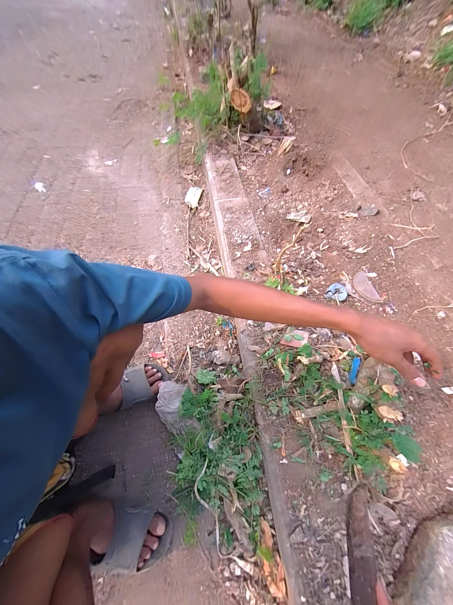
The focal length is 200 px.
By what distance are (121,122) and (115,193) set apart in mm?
991

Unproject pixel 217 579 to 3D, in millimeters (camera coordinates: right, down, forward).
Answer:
(-20, 597, 440)

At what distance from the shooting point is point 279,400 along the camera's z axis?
1.625 feet

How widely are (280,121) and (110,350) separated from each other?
156.7 centimetres

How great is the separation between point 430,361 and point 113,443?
71.6 cm

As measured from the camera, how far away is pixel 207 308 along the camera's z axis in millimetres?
356

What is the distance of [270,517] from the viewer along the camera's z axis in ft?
1.531

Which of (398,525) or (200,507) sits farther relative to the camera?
(200,507)

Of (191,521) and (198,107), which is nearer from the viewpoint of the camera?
(191,521)

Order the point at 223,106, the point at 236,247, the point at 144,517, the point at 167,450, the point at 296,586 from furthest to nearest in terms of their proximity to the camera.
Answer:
the point at 223,106
the point at 236,247
the point at 167,450
the point at 144,517
the point at 296,586

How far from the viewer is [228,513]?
18.47 inches

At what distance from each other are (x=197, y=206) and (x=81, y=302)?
95.3 centimetres

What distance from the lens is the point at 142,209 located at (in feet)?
3.368

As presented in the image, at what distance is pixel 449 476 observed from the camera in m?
0.438

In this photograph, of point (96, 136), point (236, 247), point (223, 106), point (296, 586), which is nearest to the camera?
point (296, 586)

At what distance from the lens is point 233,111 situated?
1.033m

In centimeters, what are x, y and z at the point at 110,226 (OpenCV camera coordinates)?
(-54.6, -35.6, 95.9)

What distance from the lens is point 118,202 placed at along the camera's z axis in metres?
1.042

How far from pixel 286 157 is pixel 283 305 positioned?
1.061 meters

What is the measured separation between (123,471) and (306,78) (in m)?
2.488

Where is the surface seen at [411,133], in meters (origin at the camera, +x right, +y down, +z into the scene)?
(1.068, -0.973, 1.174)

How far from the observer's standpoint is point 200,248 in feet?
2.954

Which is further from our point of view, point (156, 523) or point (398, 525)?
point (156, 523)
